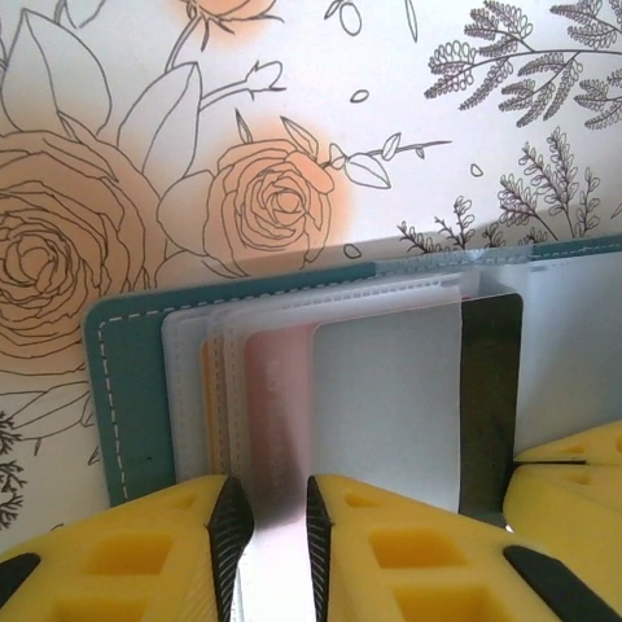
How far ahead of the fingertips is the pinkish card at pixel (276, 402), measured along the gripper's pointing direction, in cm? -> 0.7 cm
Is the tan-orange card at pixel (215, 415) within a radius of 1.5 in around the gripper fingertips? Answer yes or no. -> Yes
